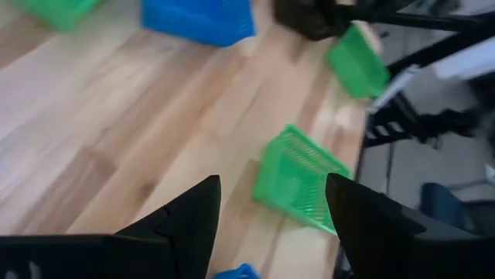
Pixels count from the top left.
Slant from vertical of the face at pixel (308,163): 20°
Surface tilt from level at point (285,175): 3°
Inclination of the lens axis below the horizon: 50°
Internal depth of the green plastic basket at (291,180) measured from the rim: 53 millimetres
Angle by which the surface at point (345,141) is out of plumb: 90°
